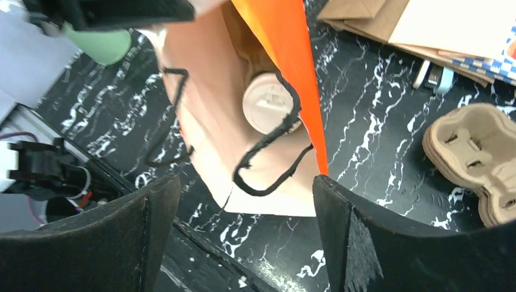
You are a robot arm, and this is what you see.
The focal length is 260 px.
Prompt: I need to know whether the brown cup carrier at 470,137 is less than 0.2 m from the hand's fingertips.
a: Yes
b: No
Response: b

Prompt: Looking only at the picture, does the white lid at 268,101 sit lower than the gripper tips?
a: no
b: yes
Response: a

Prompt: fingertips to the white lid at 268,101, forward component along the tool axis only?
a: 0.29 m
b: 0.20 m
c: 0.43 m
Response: b

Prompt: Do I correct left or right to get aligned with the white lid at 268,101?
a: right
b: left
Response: a

